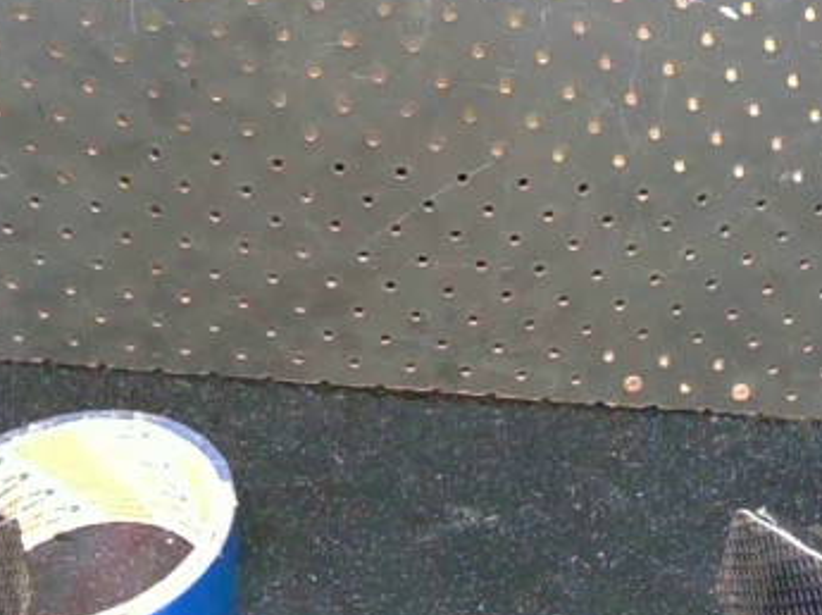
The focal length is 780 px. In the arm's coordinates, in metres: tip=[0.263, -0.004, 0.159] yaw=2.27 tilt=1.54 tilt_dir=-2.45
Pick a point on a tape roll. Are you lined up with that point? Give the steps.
Tape roll: at (84, 542)
Where the gripper would land if lowered straight down: below the image
Error right in the image ≈ -0.094 m
Error up in the image ≈ 0.124 m
Image right, in the arm's axes = (cos(yaw), sin(yaw)) = (cos(2.27), sin(2.27)) = (-0.644, 0.765)
Image up, in the arm's axes = (-sin(yaw), cos(yaw)) = (-0.765, -0.644)
Move = error right × image right + error up × image up = -0.094 × (-0.644, 0.765) + 0.124 × (-0.765, -0.644) = (-0.034, -0.152) m
Target = tip + move = (0.263, -0.004) + (-0.034, -0.152) = (0.229, -0.156) m
Length of the move = √((-0.034)² + (-0.152)²) = 0.156 m
Lined up (within 0.02 m)? 0.156 ≥ 0.02, so no
